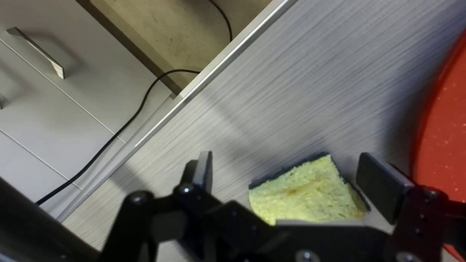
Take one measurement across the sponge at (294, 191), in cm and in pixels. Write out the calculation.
True size ~ 6.7 cm
Endpoints: (248, 196), (351, 185)
Size in the image = sqrt((351 - 248)**2 + (196 - 185)**2) = 104 px
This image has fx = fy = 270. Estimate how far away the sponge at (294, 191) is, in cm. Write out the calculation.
Distance = focal length * true size / size in the image = 270 * 6.7 / 104 = 17.4 cm
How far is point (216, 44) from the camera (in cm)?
114.9
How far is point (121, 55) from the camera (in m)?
1.10
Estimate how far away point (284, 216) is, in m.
0.18
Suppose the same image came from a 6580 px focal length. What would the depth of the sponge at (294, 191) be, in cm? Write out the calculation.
Distance = focal length * true size / size in the image = 6580 * 6.7 / 104 = 423.9 cm
